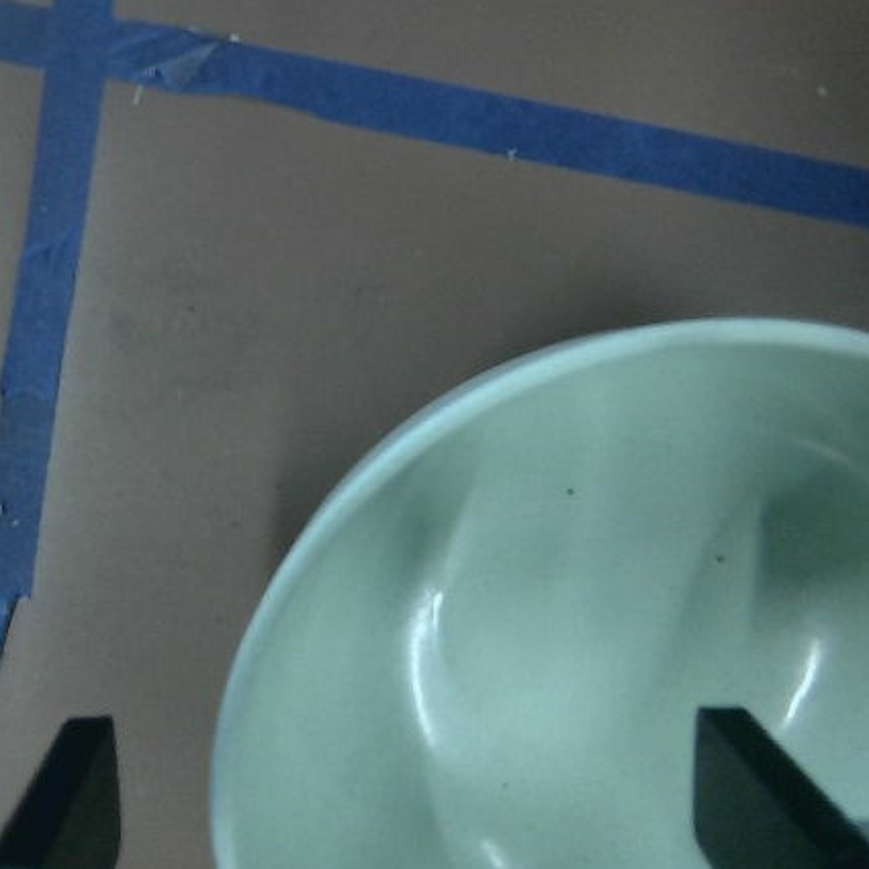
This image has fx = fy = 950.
What's the z-distance of the green bowl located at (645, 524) from the camera in inches? Answer in JSON. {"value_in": 7.1}
How far is the green bowl laterally from where the fingertips are in inches? Answer in JSON. Positive means right. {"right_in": 1.9}
Relative to the claw's center line in the wrist camera, how far up or down is the green bowl in inches? Answer in JSON. Use signs: + is down. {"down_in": -1.2}
